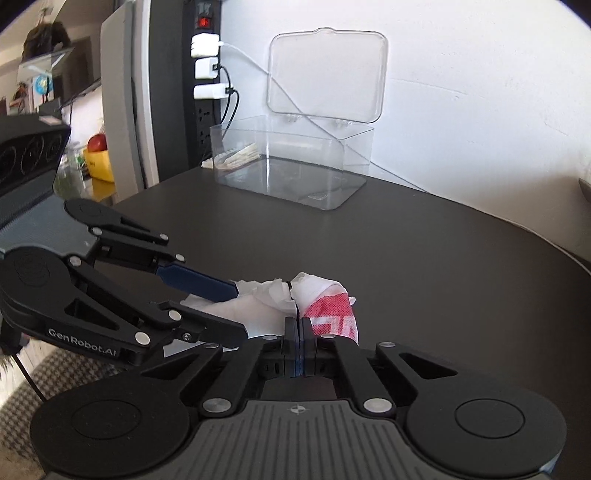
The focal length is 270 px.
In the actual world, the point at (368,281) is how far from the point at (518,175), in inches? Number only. 13.8
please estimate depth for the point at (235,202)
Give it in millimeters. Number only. 397
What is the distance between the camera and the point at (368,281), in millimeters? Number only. 260
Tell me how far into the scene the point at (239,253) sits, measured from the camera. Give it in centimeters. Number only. 29.2
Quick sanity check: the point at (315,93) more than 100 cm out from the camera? no
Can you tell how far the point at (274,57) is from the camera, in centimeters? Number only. 45.5
